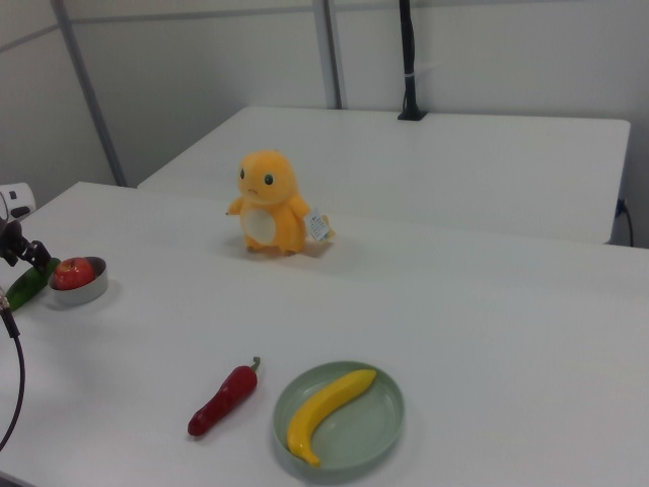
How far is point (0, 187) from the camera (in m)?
1.163
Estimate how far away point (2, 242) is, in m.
1.182
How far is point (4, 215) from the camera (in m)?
1.059
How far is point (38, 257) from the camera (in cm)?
122.8
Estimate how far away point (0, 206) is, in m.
1.053
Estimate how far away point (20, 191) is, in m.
1.167
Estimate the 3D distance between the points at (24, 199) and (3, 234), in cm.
8.3
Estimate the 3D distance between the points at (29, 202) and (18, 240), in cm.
10.0
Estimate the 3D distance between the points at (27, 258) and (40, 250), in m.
0.041
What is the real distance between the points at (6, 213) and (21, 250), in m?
0.174
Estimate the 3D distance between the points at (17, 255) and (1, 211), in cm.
21.0
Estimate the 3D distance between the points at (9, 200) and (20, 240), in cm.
10.2
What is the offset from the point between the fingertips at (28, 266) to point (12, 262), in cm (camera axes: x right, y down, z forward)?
-3.4, -0.9, -0.1
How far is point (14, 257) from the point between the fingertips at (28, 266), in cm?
3.7
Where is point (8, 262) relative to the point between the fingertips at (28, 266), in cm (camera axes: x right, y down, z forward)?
-3.7, -0.9, -1.3
